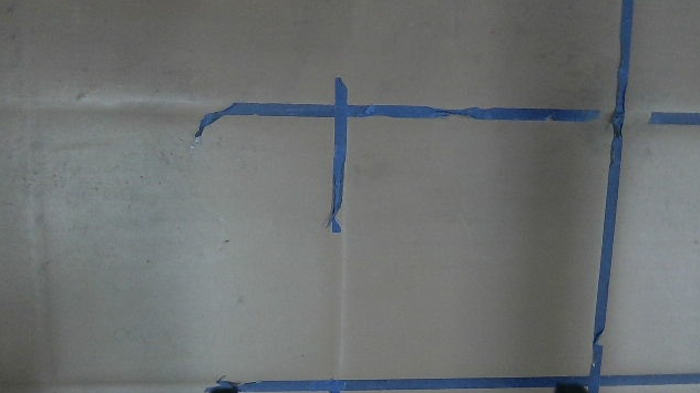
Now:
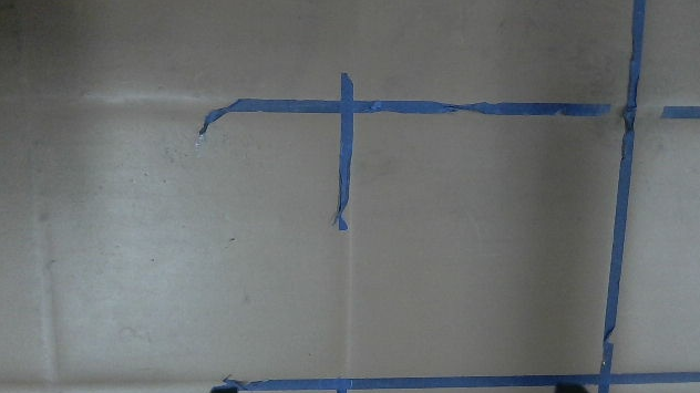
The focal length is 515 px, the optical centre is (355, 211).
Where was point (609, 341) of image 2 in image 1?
[599, 343]
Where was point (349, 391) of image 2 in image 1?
[342, 392]
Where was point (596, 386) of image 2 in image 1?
[587, 388]
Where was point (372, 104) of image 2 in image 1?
[366, 108]
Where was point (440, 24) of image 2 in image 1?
[432, 31]
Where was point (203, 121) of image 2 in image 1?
[198, 124]
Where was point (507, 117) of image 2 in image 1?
[498, 122]
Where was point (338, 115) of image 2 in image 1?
[332, 119]
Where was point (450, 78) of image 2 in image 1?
[442, 83]
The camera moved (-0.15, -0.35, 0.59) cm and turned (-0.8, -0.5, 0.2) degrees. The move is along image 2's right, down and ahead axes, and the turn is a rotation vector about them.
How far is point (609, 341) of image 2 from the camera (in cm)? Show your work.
Match in image 1: (599, 343)
Lens distortion: small
Corrected for the turn = (599, 343) rotated by (0.8, 0.5, -0.2) degrees = (604, 335)
Parallax in y = 335 - 341 = -6 px, too small to triangulate
Estimated depth ~ 46.5 cm
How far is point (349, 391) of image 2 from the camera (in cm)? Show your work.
Match in image 1: (342, 392)
Lens distortion: small
Corrected for the turn = (342, 392) rotated by (0.8, 0.5, -0.2) degrees = (347, 384)
Parallax in y = 384 - 391 = -7 px, too small to triangulate
Estimated depth ~ 45.8 cm
